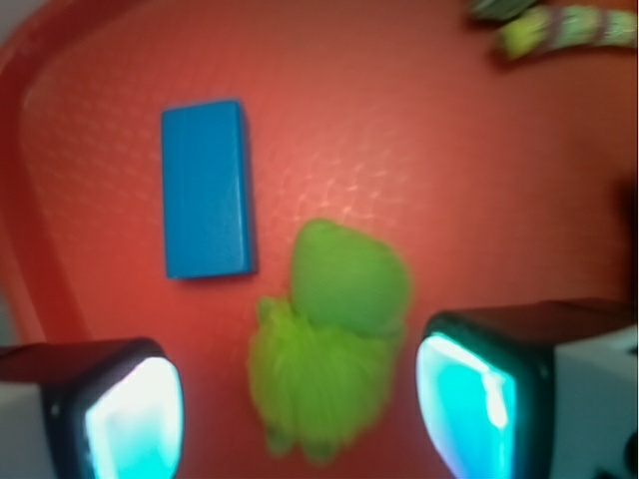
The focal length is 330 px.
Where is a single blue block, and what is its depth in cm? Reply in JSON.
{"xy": [207, 189], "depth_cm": 11.0}
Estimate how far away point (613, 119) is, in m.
0.117
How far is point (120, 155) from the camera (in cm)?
12.6
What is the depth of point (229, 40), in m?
0.128
